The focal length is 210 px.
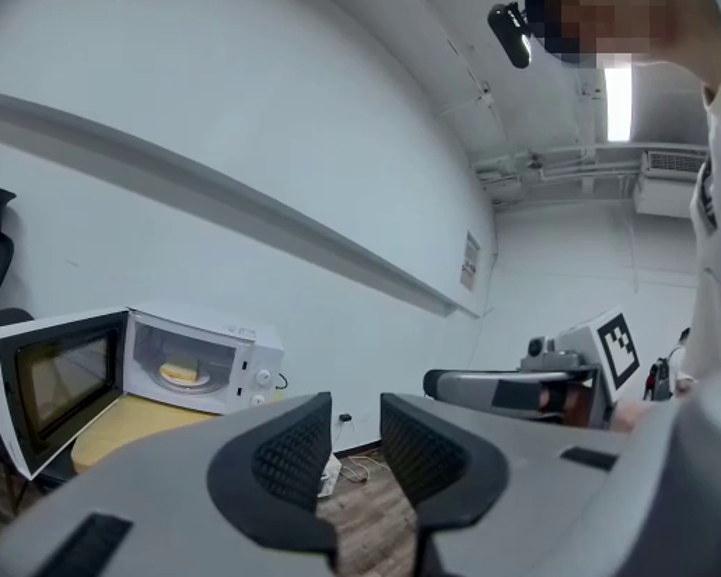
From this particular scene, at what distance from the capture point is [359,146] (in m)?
1.09

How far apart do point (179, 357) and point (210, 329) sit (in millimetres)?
258

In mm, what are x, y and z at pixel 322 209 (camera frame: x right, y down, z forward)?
(-183, -385, 979)

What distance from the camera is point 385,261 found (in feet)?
4.31

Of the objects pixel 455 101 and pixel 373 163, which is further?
pixel 455 101

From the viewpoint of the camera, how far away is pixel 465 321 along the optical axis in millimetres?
2433

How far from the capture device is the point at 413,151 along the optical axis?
1.43 m

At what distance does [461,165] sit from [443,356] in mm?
2132

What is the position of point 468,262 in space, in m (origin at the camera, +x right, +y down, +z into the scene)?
(1.185, -0.286, 2.171)

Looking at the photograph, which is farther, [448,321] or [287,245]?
[448,321]

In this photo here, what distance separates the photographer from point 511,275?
8.241 ft

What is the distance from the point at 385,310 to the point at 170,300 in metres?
1.31

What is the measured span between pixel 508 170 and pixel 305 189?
249.8cm

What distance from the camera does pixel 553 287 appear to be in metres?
2.05

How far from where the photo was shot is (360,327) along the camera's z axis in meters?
1.41

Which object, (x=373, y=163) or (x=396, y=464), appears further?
(x=373, y=163)

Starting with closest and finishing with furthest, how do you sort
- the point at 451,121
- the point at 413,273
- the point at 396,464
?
the point at 396,464, the point at 413,273, the point at 451,121

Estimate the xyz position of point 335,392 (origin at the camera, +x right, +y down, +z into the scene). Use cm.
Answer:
(-16.7, 69.7, 131.7)

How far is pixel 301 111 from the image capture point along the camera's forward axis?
2.756ft

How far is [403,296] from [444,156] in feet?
4.58

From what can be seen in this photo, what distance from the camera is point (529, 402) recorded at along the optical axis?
10.6 centimetres

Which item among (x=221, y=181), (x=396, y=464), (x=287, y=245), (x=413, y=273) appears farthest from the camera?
(x=413, y=273)

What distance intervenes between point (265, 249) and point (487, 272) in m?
2.77
